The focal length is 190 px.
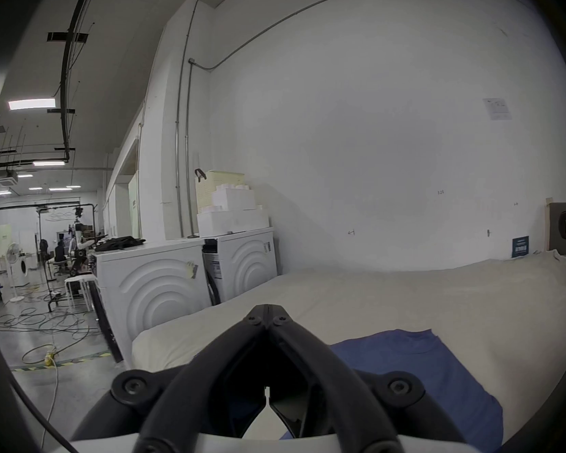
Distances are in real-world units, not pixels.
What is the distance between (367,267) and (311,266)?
447 millimetres

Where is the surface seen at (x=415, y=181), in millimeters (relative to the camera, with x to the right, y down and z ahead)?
(843, -275, 1018)

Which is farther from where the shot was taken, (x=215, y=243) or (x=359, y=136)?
(x=359, y=136)

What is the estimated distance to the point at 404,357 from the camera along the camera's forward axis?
0.365 meters

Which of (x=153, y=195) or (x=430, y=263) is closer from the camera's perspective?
(x=430, y=263)

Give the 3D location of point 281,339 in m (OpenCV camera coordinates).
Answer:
(0.000, 0.050, 0.077)

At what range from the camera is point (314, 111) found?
133.6cm

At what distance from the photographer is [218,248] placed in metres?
1.058

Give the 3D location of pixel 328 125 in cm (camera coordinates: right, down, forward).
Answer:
(34.9, -74.6, 129.2)

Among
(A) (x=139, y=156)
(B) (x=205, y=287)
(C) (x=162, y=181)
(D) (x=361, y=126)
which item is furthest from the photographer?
(A) (x=139, y=156)

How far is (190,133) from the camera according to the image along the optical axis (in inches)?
72.66

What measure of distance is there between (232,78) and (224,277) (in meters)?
2.200

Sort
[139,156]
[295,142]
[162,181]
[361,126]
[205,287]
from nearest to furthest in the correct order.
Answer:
[205,287], [361,126], [295,142], [162,181], [139,156]

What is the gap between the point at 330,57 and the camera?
1.166m

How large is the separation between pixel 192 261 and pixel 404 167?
4.478 feet

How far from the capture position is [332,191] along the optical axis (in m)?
1.346

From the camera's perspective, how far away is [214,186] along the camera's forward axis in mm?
1345

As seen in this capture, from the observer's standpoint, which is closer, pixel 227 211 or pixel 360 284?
pixel 360 284

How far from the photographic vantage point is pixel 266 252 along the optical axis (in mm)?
1436

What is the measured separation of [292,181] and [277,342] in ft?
4.949

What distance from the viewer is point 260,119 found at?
1.640m

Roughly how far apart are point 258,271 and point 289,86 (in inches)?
62.03

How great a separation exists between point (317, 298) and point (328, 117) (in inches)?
48.86
